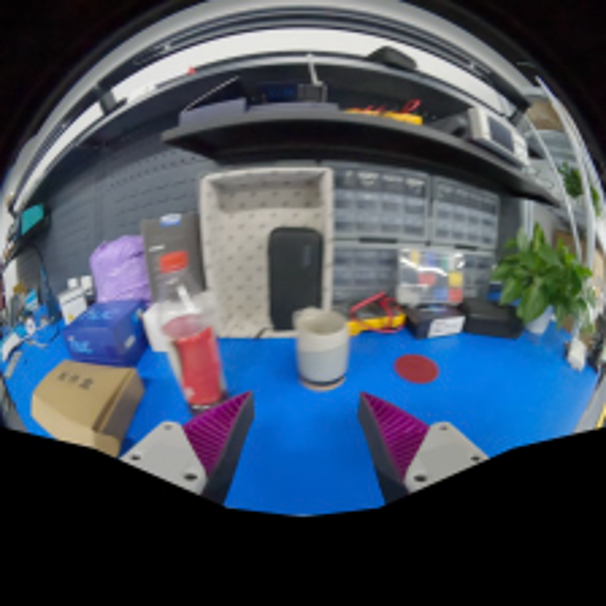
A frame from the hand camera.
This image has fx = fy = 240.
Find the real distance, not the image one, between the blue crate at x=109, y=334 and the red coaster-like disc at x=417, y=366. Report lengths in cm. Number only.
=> 60.8
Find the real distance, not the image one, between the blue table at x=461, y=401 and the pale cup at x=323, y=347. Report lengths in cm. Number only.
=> 25.9
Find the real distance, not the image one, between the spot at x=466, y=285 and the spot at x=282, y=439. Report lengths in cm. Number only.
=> 62.3
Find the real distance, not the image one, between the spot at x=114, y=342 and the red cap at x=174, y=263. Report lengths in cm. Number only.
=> 28.2
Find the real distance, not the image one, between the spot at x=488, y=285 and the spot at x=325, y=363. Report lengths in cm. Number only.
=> 59.4
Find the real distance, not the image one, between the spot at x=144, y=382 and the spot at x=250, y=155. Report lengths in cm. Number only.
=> 65.2
